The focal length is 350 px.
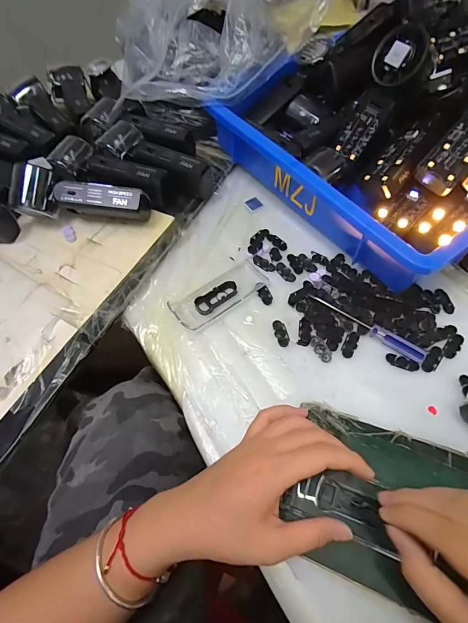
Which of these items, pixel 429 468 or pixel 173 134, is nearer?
pixel 429 468

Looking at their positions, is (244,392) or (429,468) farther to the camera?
(244,392)

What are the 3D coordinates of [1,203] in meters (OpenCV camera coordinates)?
(-0.284, -0.132, 0.423)

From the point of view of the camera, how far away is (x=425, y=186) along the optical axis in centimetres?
39.3

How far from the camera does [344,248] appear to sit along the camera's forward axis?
40.5cm

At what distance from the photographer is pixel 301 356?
340 millimetres

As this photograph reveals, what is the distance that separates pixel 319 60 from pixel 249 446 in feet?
1.68

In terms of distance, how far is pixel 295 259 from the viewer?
0.40 m

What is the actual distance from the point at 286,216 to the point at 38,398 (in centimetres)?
34.1

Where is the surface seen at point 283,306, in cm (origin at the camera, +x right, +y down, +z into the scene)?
(5.3, -0.5, 37.1)

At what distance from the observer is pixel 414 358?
32.9 cm

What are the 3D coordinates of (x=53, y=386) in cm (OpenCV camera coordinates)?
(-17.0, 7.1, 32.7)

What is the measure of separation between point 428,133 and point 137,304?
0.37m

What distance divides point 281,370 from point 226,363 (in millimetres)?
54

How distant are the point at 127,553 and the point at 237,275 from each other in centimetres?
27.2

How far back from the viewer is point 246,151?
1.456 ft

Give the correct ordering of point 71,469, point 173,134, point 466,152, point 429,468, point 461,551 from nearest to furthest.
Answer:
point 461,551 → point 429,468 → point 71,469 → point 466,152 → point 173,134

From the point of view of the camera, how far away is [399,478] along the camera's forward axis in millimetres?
254

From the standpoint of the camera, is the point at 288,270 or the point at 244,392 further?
the point at 288,270

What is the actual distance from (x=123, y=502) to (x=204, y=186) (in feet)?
1.19

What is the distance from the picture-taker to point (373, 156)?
41.1 centimetres

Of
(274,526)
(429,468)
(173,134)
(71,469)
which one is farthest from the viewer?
(173,134)

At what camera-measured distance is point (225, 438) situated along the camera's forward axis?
30.2cm
